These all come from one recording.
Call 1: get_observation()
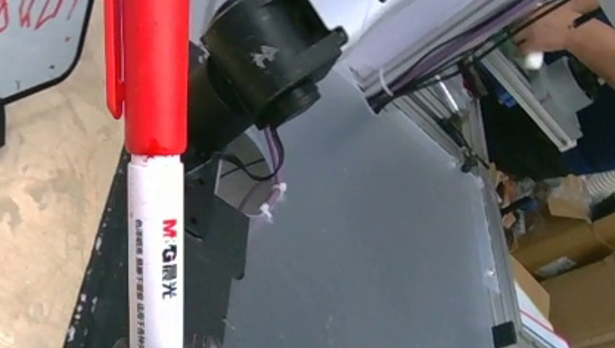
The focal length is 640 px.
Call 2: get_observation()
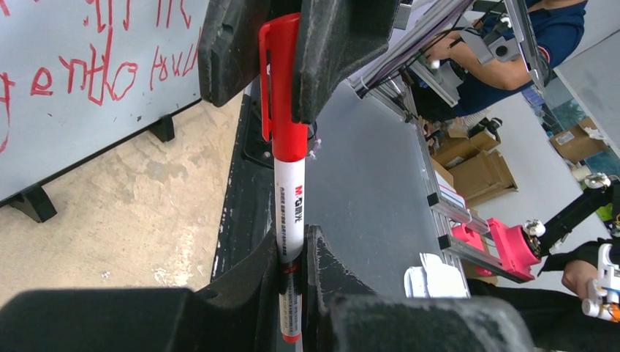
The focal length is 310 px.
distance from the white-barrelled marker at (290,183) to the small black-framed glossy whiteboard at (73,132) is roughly 26 cm
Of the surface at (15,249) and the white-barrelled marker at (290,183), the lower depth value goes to the white-barrelled marker at (290,183).
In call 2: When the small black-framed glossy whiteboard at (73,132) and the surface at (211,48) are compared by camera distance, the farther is the small black-framed glossy whiteboard at (73,132).
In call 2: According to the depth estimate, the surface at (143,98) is 32 cm from the camera.
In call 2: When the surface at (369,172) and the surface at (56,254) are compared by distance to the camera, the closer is the surface at (56,254).
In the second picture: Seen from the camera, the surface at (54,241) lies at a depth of 27 cm.
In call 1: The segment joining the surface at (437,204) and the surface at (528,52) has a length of 65 cm.
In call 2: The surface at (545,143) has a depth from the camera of 245 cm.
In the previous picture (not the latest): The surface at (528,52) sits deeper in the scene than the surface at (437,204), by 52 cm.
